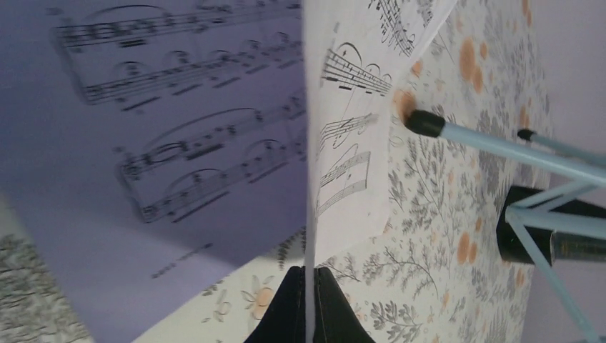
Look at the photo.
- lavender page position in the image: (143, 143)
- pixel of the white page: (354, 157)
